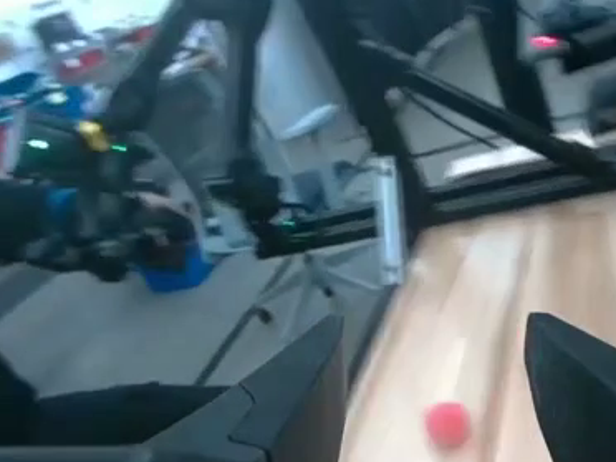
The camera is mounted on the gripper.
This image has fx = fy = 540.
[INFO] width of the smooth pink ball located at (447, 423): 3.2 cm
